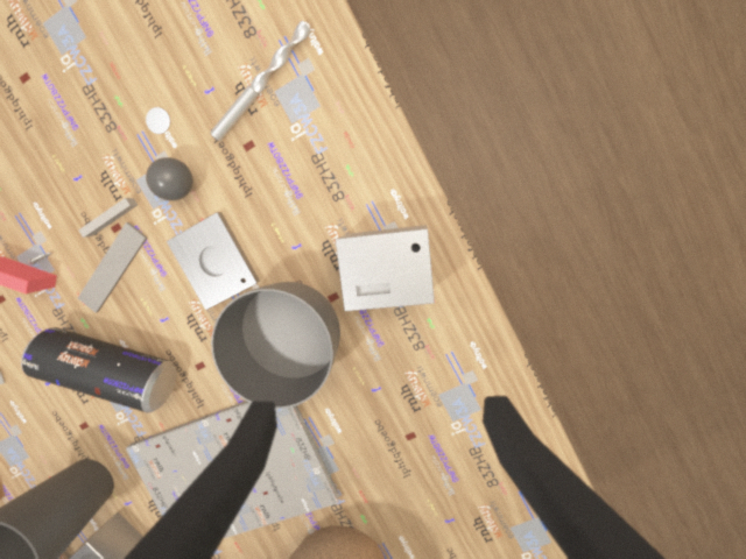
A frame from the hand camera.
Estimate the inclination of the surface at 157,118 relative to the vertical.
roughly 90 deg

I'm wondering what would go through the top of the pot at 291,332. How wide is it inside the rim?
roughly 10.7 cm

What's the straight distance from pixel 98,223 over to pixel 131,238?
roughly 3.2 cm

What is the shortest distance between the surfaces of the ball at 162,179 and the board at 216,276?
roughly 2.6 cm

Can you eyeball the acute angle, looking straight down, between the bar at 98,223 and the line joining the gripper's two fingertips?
roughly 29 deg

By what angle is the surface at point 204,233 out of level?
roughly 0 deg

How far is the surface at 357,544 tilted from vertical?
roughly 14 deg

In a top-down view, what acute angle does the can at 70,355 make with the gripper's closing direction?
roughly 16 deg

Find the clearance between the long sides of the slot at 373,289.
roughly 0.9 cm

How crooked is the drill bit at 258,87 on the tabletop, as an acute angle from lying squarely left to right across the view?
roughly 45 deg

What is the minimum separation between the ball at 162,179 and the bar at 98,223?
roughly 3.5 cm

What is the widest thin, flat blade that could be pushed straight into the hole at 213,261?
roughly 3.1 cm

